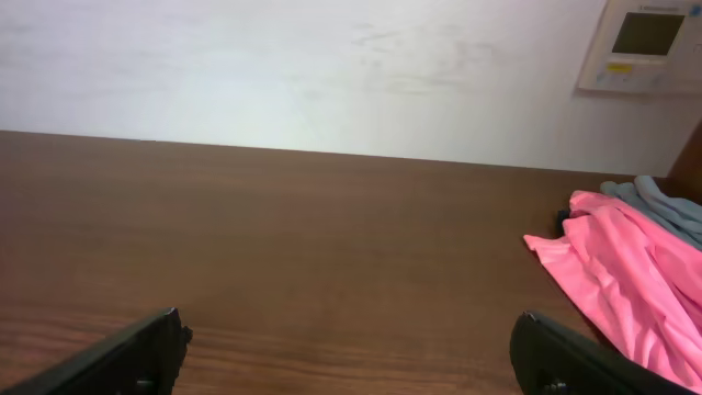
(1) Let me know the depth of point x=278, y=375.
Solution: 0.262 m
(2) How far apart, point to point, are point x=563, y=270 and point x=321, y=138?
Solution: 0.404 m
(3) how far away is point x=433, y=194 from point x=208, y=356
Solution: 0.361 m
